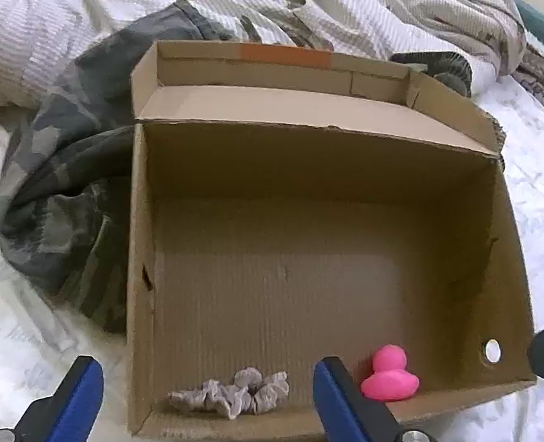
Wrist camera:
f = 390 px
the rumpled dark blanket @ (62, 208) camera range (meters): 0.282
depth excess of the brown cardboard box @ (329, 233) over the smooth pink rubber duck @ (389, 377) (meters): 0.081
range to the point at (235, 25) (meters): 0.442
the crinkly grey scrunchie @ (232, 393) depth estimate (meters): 0.229
